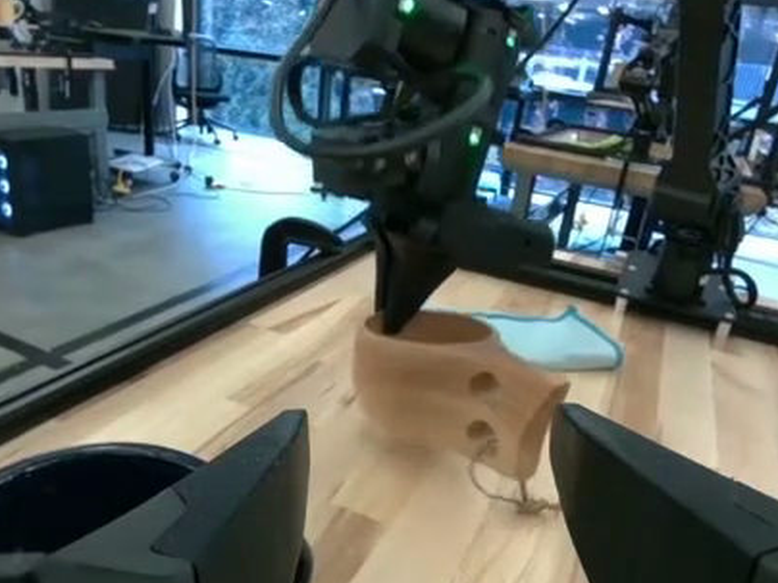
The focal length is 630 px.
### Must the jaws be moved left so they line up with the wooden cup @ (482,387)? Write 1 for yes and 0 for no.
0

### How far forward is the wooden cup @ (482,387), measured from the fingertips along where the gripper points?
22.8 centimeters

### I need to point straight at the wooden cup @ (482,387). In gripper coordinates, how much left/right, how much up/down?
right: 5.3 centimeters / down: 10.0 centimeters

